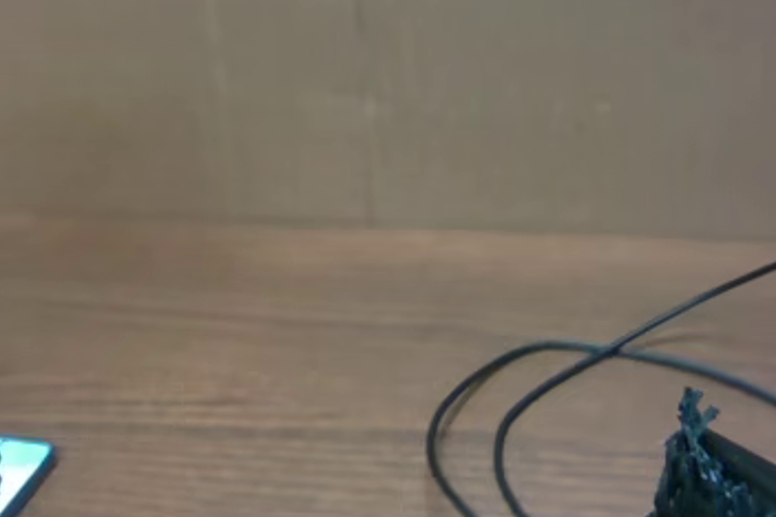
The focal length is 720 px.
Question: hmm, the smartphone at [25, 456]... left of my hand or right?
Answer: Left

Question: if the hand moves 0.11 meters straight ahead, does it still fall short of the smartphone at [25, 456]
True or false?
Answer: True

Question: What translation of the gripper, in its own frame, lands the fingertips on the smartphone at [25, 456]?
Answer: Left by 0.176 meters; down by 0.240 meters; forward by 0.247 meters

